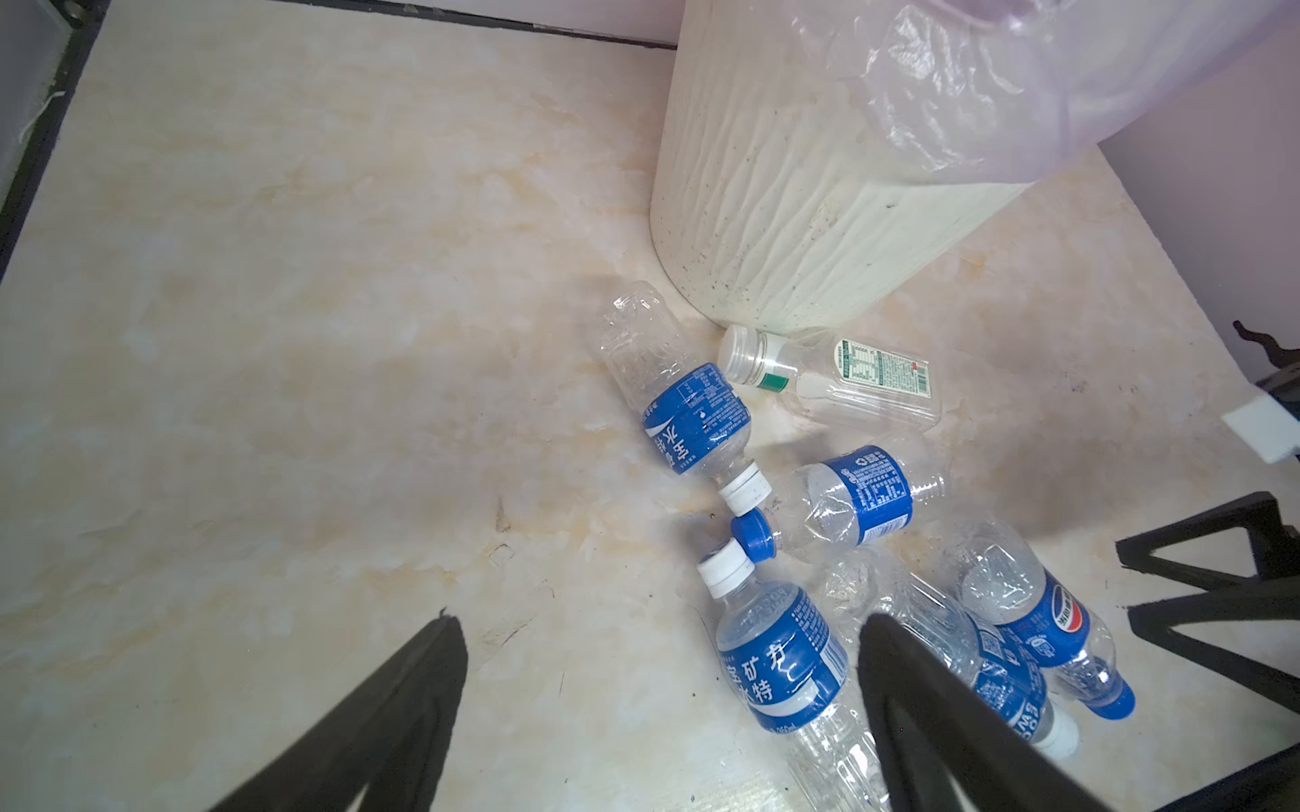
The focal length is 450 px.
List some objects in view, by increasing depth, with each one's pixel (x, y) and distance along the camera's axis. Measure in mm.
- translucent plastic bag: [965, 91]; 165 mm
- clear plastic bottle: [777, 650]; 245 mm
- white trash bin: [778, 206]; 259 mm
- clear plastic bottle: [991, 660]; 267 mm
- clear plastic bottle: [694, 417]; 284 mm
- clear plastic bottle: [814, 513]; 289 mm
- clear plastic bottle: [997, 575]; 296 mm
- clear plastic bottle: [821, 375]; 324 mm

